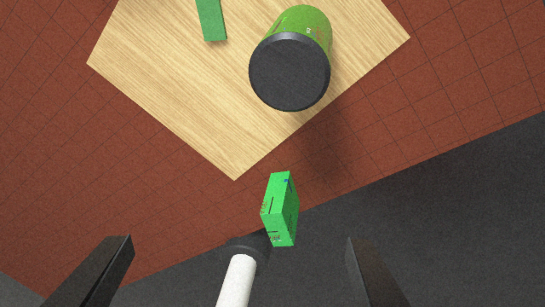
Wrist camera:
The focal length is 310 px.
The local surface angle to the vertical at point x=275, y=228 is 90°.
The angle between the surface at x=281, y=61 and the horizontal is 0°.
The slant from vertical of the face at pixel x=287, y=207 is 0°.
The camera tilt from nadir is 36°.
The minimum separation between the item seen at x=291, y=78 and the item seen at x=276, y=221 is 16 cm.
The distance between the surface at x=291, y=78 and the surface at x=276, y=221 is 21 cm.
